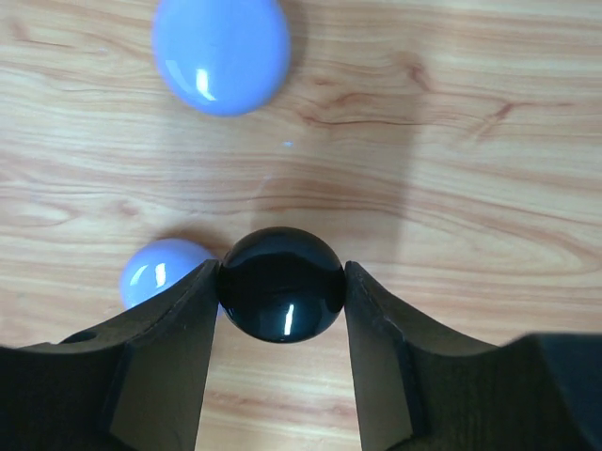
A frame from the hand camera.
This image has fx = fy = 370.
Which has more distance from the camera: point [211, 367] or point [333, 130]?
Point [211, 367] is farther.
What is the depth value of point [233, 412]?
21.8 cm, roughly.
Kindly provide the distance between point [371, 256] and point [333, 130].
Straight line: 6.1 cm.
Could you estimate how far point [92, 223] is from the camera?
About 17.9 cm from the camera.
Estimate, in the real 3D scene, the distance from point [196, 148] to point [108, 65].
4.9 cm or so.
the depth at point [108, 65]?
It's 15.1 cm away.
